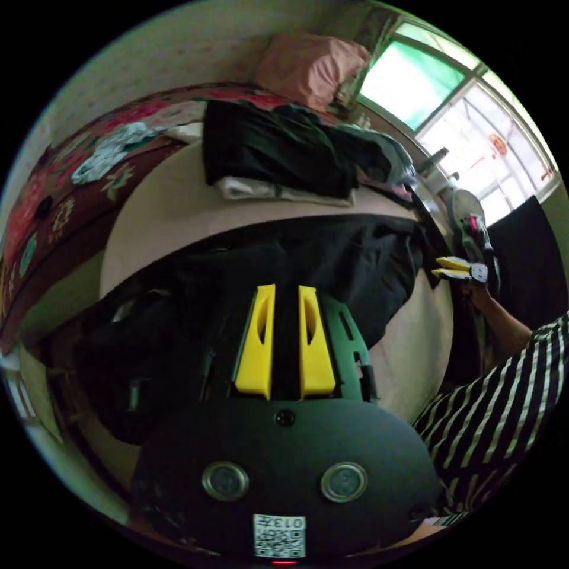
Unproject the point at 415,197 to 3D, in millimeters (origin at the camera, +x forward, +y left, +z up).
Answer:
(628, -674, 482)

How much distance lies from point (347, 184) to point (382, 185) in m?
0.289

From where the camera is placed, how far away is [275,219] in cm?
35.1

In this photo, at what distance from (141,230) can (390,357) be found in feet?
2.069

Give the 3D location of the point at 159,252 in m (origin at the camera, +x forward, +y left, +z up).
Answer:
(0.254, 0.237, 0.070)

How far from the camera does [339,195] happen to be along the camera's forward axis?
0.413 metres

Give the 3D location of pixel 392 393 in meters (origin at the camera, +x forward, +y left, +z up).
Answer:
(0.318, -0.264, -0.259)

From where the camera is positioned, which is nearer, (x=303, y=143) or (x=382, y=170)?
(x=303, y=143)

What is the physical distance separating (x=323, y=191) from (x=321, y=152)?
0.106 meters

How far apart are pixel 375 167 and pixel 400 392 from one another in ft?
2.360

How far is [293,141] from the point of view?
302 millimetres

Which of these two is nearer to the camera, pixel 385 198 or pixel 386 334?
pixel 386 334

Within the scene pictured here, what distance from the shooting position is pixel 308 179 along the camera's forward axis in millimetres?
343

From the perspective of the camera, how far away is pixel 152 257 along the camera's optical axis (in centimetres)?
24.6

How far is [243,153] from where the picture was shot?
24.6 cm

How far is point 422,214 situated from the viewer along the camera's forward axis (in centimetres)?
65.2

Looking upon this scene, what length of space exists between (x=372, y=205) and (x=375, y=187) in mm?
136

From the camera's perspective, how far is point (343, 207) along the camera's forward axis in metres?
0.449

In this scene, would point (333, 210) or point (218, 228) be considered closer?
point (218, 228)

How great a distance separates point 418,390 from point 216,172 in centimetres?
74.4

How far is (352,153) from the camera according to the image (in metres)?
0.465
